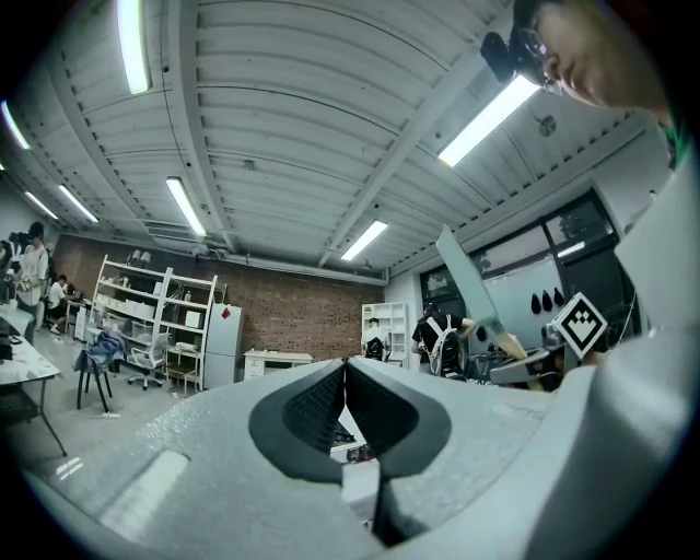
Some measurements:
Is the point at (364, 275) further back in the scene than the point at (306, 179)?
yes
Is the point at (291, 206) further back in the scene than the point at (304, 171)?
yes
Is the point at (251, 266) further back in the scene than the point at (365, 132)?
yes
